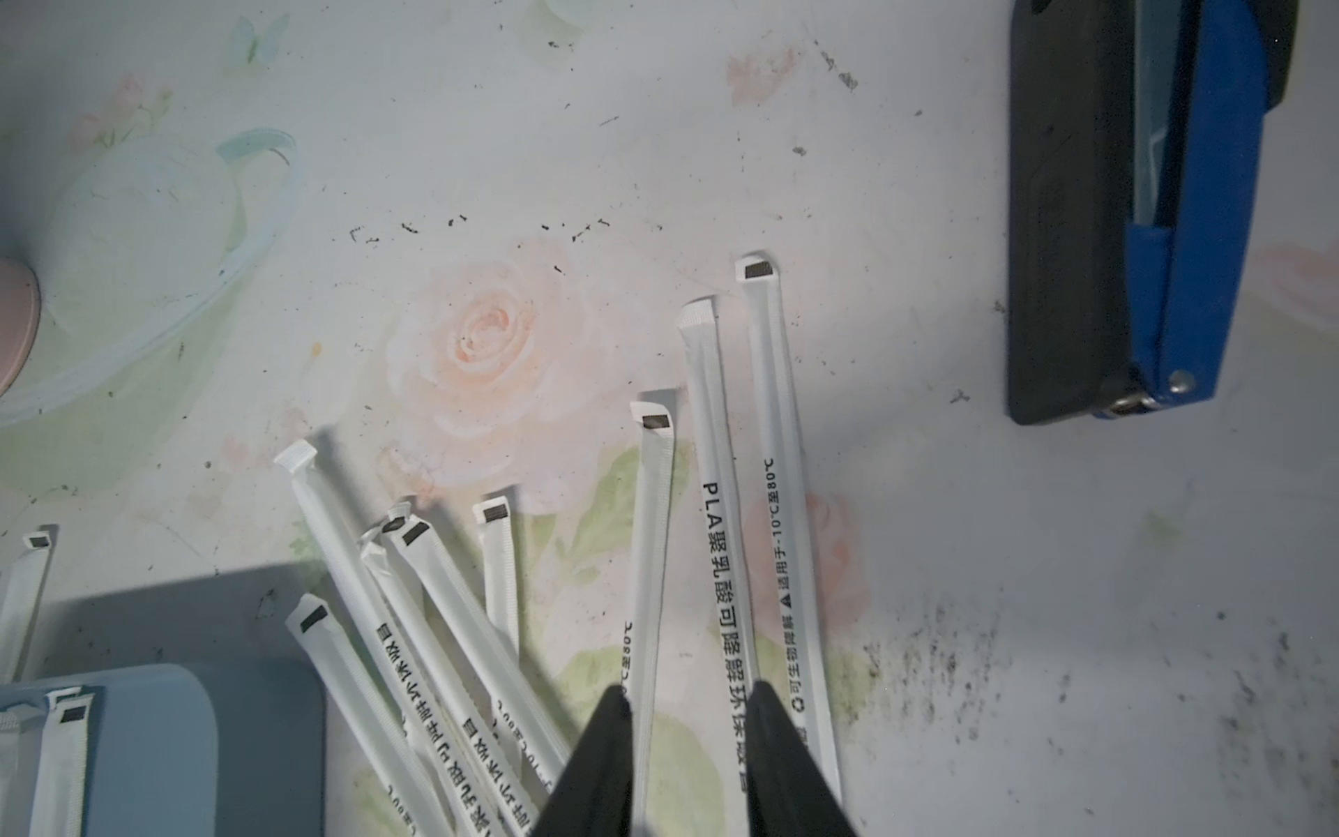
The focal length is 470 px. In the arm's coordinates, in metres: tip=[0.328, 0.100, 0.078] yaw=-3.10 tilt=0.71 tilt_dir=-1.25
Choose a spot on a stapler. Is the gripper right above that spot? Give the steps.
Stapler: at (1146, 85)
Where the gripper would land: (723, 640)
Gap right in the image ≈ 0.133 m
Gap up in the image ≈ 0.155 m
Image right, in the arm's axes = (cos(yaw), sin(yaw)) = (cos(-3.10), sin(-3.10)) = (-0.999, -0.042)
Image up, in the arm's axes = (-sin(yaw), cos(yaw)) = (0.042, -0.999)
Move = gap right × image right + gap up × image up = 0.133 × (-0.999, -0.042) + 0.155 × (0.042, -0.999) = (-0.126, -0.160) m
New position = tip + move = (0.328, 0.100) + (-0.126, -0.160) = (0.202, -0.060) m
Length of the move = √((-0.126)² + (-0.160)²) = 0.204 m
Lined up (within 0.02 m)? 0.204 ≥ 0.02, so no
